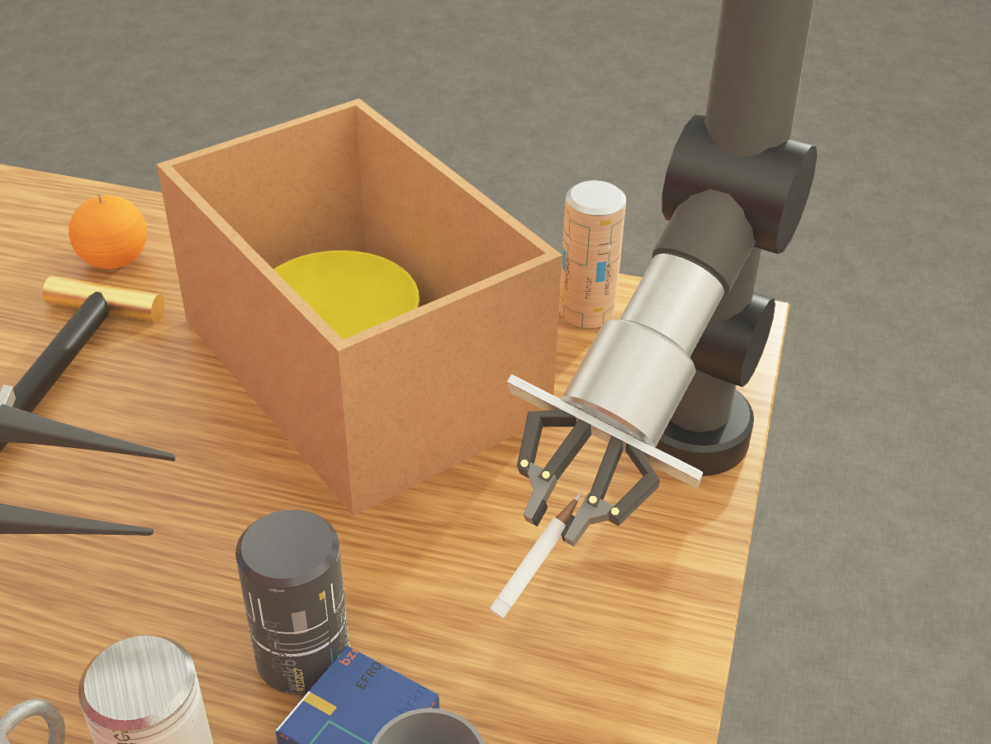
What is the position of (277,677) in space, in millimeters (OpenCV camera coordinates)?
(-147, 207, 834)

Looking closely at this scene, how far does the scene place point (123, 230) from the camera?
3.856 feet

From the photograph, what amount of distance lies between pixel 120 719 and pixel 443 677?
0.798 ft

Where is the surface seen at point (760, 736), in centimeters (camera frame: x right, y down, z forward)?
(40.9, 56.2, 190.4)

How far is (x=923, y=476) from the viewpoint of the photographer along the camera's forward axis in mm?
2332

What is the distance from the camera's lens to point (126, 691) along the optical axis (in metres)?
0.705

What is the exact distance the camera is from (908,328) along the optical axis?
266.9cm

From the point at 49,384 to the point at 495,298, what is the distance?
412 mm

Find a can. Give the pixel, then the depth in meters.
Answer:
(591,253), 1.092 meters

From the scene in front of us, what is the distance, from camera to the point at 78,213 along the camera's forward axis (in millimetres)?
1177

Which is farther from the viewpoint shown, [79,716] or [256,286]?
[256,286]

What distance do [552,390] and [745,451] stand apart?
0.551ft

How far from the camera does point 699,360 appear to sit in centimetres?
94.3

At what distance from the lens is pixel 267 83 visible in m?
3.454

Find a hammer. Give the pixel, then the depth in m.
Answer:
(79, 330), 1.106 m

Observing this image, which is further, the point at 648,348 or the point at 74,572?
the point at 74,572

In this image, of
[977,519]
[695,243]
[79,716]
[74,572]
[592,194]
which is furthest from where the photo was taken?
[977,519]

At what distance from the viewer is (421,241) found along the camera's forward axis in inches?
44.11

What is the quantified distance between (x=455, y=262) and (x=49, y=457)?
0.378 meters
